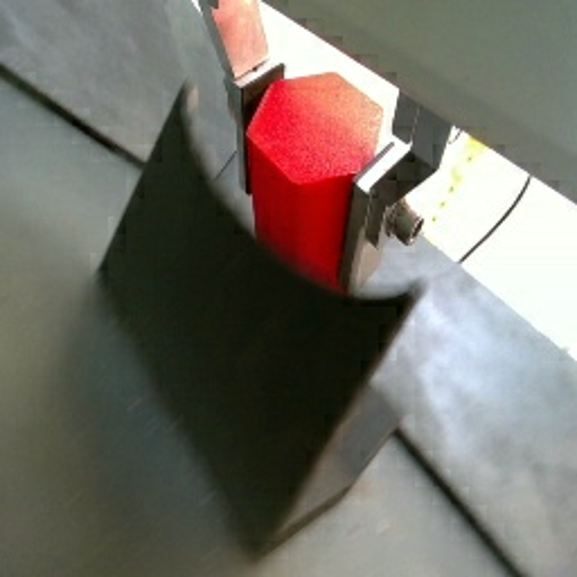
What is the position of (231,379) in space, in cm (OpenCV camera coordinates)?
(-1.7, 2.2, 11.7)

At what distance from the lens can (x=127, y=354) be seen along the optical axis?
131 millimetres

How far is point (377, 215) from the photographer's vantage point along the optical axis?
0.352 feet

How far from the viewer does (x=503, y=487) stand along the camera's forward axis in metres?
0.276

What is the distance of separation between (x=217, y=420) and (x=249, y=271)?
0.127 ft

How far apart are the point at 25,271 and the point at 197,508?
0.088 metres

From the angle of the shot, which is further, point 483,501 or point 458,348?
point 458,348

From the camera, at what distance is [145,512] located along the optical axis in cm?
8.9

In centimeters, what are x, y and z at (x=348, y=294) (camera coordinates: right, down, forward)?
(1.9, 0.1, 10.1)

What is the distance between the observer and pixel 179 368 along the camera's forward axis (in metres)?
0.129

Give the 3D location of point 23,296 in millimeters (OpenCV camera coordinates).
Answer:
(-85, 1, 115)

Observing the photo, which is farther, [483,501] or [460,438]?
[460,438]

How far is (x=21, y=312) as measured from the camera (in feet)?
0.358

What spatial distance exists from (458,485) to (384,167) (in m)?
0.247

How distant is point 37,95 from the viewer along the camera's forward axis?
0.958 feet

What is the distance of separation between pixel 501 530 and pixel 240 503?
24.6cm

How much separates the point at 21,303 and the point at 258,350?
0.252ft

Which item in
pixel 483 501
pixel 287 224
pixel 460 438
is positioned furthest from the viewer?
pixel 460 438

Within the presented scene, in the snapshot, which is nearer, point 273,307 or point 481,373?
point 273,307

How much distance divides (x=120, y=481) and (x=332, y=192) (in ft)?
0.285

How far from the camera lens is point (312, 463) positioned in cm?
10.0

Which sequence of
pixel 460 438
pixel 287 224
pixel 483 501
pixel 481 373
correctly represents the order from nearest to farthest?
pixel 287 224 → pixel 483 501 → pixel 460 438 → pixel 481 373

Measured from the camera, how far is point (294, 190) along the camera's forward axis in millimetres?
111
